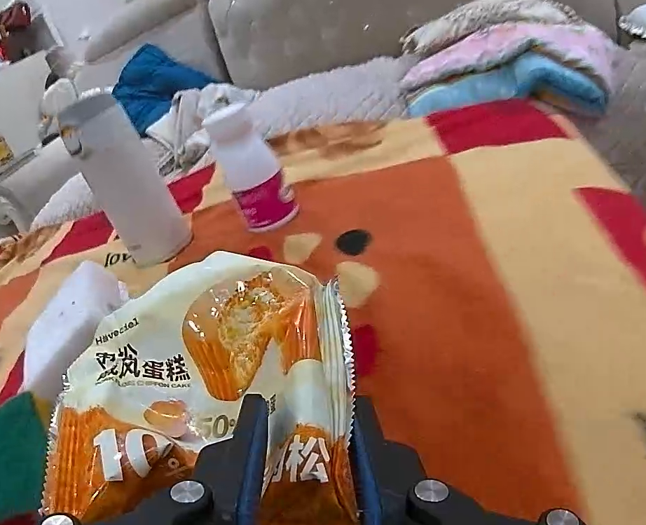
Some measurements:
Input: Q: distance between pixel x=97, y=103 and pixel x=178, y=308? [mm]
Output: 267 mm
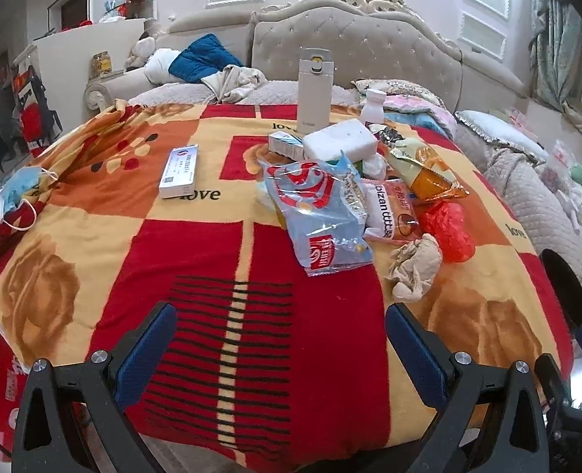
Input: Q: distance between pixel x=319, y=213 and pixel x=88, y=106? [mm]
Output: 1792 mm
